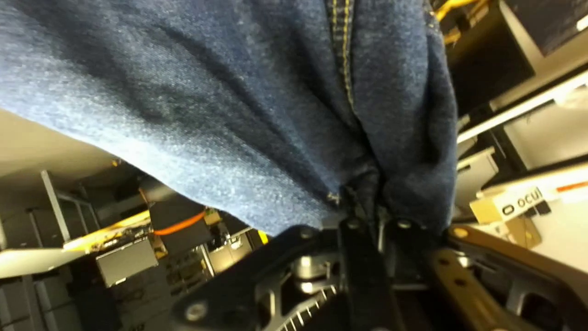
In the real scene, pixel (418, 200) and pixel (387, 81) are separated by 5.2 cm, point to point.
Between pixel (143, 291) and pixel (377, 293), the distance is 568.4 cm.
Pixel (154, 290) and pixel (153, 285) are 7.5 cm apart.
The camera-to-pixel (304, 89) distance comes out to 16.1 cm.
